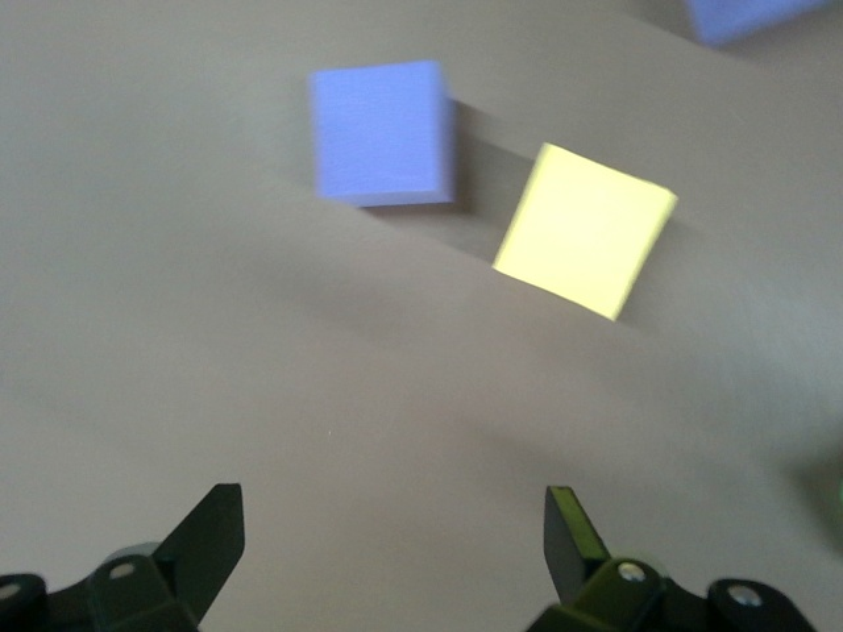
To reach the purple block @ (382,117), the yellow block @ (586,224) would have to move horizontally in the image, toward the left.
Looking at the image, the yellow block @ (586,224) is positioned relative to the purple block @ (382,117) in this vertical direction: down.
